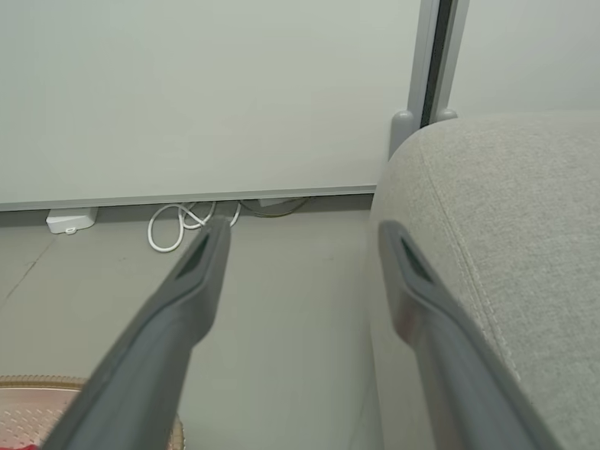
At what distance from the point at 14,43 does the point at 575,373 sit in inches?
31.66

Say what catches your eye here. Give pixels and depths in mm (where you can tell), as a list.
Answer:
- pale partition panel [167, 69]: 613 mm
- white cable [176, 235]

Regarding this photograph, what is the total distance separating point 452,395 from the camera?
61 millimetres

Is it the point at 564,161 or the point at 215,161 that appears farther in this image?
the point at 215,161

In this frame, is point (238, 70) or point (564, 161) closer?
point (564, 161)

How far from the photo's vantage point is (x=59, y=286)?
702 millimetres

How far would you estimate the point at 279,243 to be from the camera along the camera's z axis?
2.510 feet

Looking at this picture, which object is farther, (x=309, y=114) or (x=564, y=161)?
(x=309, y=114)

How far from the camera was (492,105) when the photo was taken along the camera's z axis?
0.661 meters

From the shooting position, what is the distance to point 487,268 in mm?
237

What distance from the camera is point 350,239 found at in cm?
76.6

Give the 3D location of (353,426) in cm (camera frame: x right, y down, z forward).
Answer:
(6.9, 26.3, 49.1)

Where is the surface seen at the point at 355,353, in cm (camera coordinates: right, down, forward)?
(8.4, 19.4, 57.0)

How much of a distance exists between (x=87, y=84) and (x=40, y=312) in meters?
0.406

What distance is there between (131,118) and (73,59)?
124 millimetres

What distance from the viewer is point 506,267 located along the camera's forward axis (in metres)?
0.230

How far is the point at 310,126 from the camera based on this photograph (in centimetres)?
68.2

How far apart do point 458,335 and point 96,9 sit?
2.250ft
